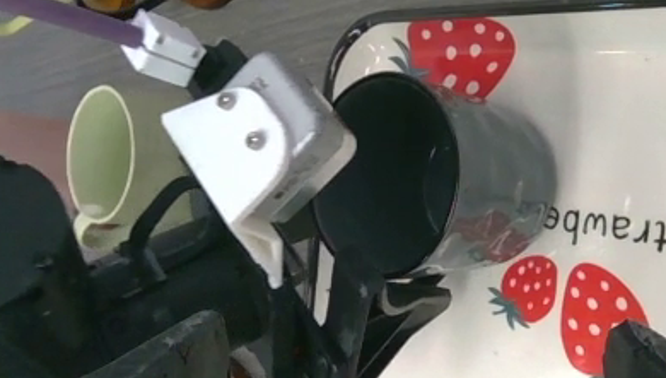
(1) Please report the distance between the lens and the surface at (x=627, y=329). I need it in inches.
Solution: Somewhere near 5.1 in.
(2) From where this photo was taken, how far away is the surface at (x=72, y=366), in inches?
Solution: Close to 9.8 in.
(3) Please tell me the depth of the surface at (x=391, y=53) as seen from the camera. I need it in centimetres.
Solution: The camera is 43.9 cm from the surface at (x=391, y=53).
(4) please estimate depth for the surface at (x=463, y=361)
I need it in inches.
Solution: Approximately 15.5 in.
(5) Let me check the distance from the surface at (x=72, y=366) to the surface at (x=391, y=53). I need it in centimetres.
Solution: They're about 26.3 cm apart.
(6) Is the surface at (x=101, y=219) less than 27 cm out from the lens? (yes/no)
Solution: no
